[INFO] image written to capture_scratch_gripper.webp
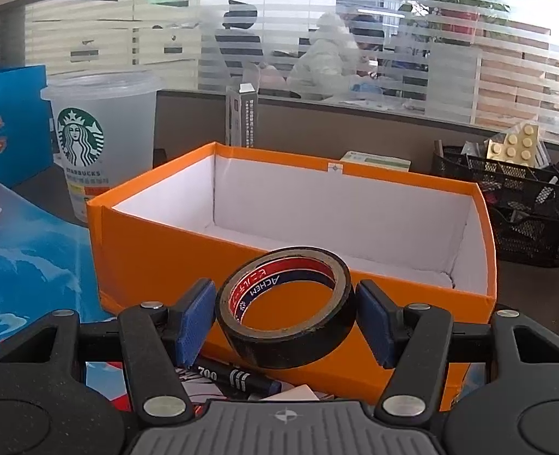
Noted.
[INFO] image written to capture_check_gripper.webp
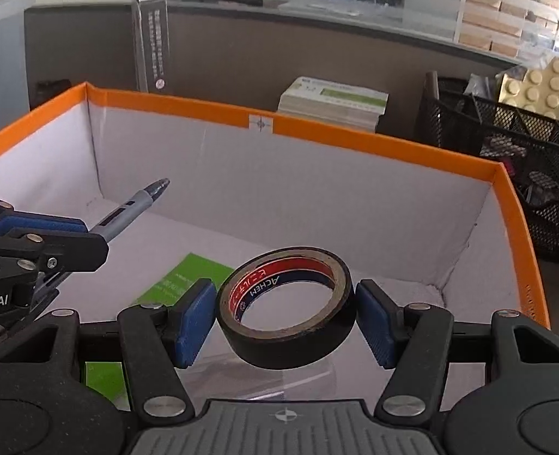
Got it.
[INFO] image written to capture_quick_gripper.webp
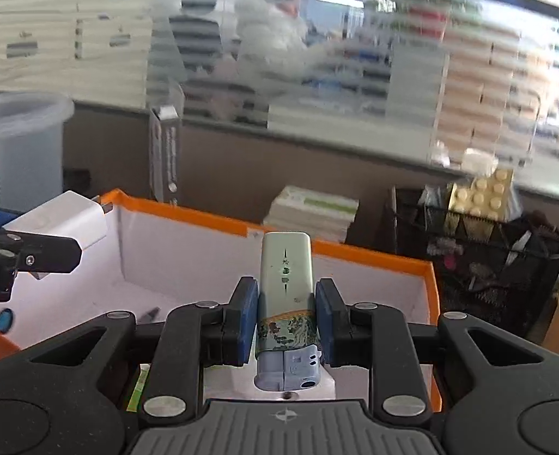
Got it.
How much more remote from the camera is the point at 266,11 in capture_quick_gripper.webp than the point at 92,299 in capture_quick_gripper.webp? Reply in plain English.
6.7 centimeters more distance.
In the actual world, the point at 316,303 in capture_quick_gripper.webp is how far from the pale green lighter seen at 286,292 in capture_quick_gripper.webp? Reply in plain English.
Close to 1.1 centimeters.
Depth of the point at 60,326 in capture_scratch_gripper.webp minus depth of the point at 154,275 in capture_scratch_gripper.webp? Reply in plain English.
Depth difference is -19.3 centimeters.
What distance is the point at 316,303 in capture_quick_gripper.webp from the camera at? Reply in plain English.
It's 12.8 centimeters away.
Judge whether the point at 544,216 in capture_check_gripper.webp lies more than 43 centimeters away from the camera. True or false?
false
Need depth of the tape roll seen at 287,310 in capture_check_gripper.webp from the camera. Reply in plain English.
24.3 centimeters, roughly.
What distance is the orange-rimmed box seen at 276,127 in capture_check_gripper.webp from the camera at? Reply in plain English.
About 23.0 centimeters from the camera.
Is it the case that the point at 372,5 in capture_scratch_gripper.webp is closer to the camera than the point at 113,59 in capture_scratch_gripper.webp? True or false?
true
